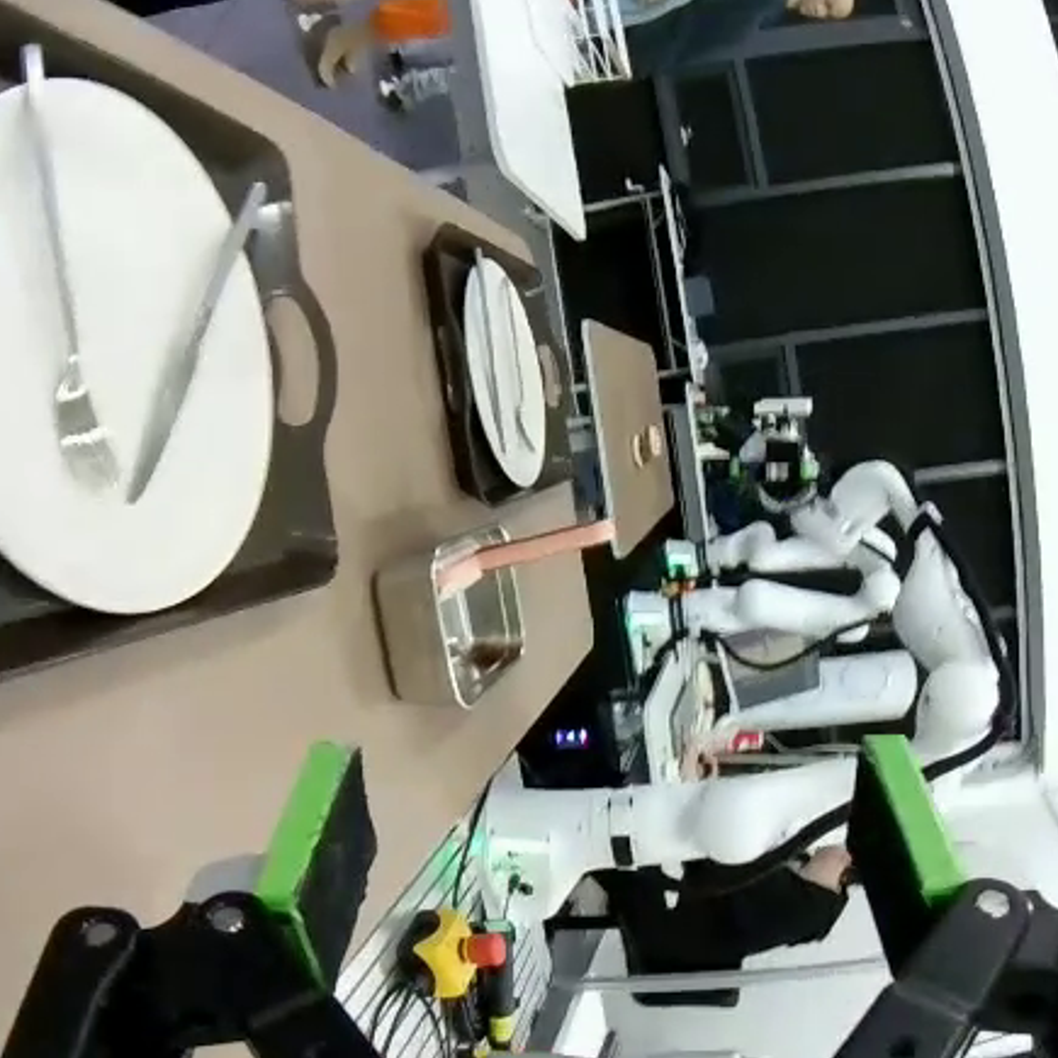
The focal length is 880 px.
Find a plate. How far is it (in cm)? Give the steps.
Location: (519, 378)
Edge pixels: (486, 260), (524, 487)
Size in the image = sqrt((524 - 486)**2 + (487 - 260)**2) = 230 px
Physical size ~ 25.6 cm
Distance = focal length * physical size / size in the image = 880 * 25.6 / 230 = 97.9 cm
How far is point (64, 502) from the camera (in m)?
0.327
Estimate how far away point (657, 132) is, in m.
4.463
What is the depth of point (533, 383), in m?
1.055
